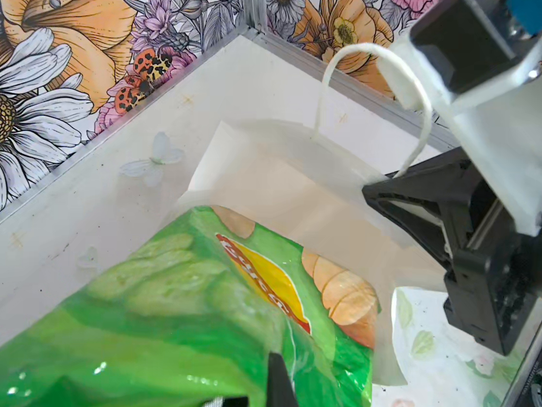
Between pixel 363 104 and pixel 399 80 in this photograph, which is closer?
pixel 399 80

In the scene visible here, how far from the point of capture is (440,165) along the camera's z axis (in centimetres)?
18.2

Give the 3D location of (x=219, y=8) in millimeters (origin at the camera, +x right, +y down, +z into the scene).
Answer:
(-113, -399, 696)

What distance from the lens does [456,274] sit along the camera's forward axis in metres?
0.155

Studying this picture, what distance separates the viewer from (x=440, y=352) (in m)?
0.424

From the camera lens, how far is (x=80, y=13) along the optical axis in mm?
495

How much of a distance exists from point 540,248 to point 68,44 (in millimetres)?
626

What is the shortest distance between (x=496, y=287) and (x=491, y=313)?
14mm

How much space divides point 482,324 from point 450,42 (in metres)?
0.122

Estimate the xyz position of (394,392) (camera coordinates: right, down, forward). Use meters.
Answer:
(0.148, 0.213, 0.407)

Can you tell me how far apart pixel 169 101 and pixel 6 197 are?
33.3 cm

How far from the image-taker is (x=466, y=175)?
0.532 ft

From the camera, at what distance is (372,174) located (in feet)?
0.788

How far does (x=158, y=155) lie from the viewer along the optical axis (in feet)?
1.960

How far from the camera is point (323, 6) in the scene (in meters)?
0.648

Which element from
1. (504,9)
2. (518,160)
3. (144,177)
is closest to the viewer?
(504,9)

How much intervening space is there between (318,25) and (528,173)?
656mm

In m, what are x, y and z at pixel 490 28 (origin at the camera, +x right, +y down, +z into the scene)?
(0.071, -0.053, 0.107)

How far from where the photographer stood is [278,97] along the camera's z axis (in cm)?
64.0

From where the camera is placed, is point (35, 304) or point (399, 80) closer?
point (399, 80)

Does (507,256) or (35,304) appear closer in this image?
(507,256)

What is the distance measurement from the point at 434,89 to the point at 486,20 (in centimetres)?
2.8

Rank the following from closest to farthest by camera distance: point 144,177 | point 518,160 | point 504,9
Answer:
1. point 504,9
2. point 518,160
3. point 144,177
